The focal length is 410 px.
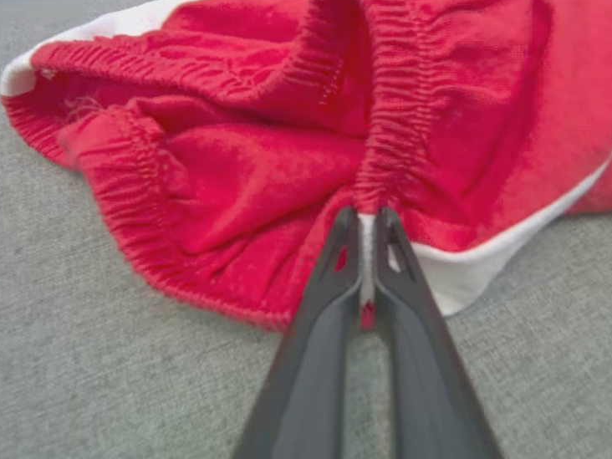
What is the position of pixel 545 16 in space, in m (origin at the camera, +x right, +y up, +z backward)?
(0.068, 0.061, -0.104)

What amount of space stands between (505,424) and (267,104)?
0.347ft

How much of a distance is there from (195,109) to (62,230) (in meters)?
0.059

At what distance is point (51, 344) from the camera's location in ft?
0.391

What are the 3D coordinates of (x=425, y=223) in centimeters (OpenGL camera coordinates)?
(3.2, 0.2, -10.4)

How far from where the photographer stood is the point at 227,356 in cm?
11.4

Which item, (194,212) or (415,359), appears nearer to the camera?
(415,359)

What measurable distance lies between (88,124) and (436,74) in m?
0.097

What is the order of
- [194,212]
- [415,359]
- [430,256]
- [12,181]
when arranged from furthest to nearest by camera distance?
[12,181], [194,212], [430,256], [415,359]

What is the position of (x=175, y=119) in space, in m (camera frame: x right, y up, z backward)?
(-0.040, 0.034, -0.128)

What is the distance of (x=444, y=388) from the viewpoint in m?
0.061

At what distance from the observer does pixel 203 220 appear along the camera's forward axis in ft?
0.410

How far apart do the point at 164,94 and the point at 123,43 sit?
33 millimetres

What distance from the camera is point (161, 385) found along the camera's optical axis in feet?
0.366

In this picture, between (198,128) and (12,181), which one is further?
(12,181)

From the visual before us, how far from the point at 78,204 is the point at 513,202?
138mm

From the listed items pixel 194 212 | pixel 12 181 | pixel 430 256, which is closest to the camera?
pixel 430 256

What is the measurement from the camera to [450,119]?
3.83 inches

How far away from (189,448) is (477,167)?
0.329 feet

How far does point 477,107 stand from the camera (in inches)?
3.79

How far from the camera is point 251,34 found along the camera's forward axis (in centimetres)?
16.5

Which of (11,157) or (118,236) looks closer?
(118,236)

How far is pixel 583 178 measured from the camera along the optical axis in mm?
98
